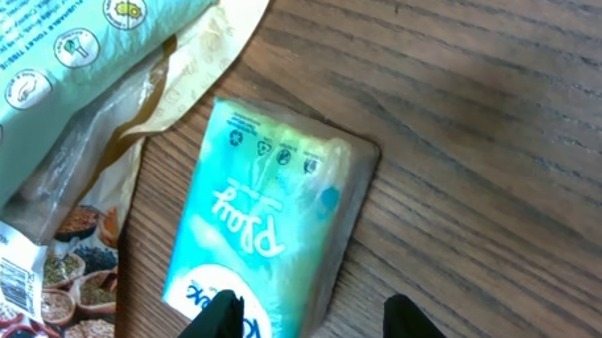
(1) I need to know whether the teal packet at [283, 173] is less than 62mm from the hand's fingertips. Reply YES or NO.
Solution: YES
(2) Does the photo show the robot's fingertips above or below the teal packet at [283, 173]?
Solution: below
